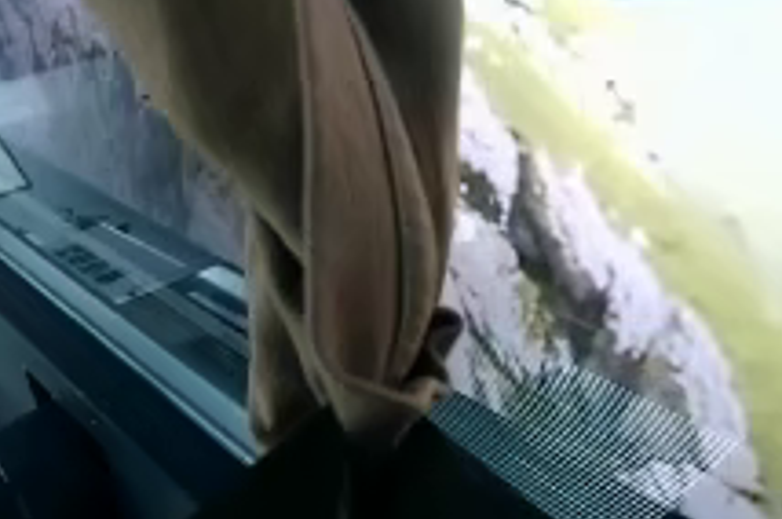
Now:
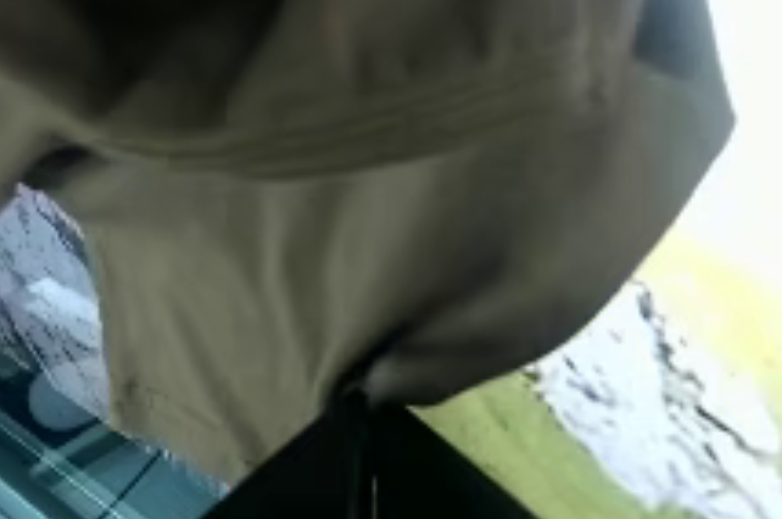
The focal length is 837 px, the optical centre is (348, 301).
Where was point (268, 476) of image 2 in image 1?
on the gripper
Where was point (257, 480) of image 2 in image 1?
on the gripper
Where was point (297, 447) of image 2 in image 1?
on the gripper
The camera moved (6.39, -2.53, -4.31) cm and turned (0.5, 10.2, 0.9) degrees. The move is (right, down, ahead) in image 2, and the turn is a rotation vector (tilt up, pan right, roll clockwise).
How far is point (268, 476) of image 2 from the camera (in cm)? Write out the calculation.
Same point in image 1: it moves with the camera, so can't triangulate
Estimated depth ≈ 12.2 cm
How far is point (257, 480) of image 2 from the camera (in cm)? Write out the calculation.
Same point in image 1: it moves with the camera, so can't triangulate
Estimated depth ≈ 12.1 cm
